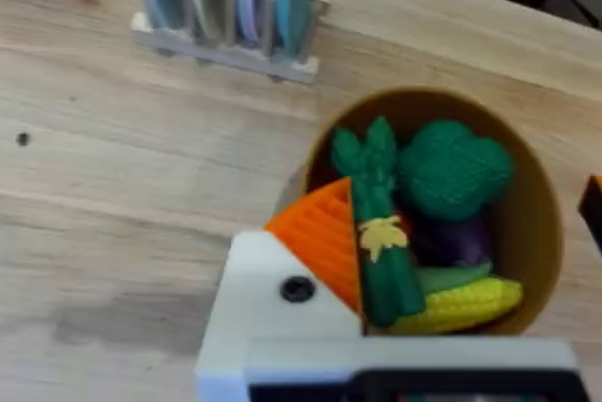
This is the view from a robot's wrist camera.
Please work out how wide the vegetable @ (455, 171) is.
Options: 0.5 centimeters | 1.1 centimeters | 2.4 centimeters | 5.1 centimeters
5.1 centimeters
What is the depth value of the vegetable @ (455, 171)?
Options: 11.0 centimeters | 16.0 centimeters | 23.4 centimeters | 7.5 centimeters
23.4 centimeters
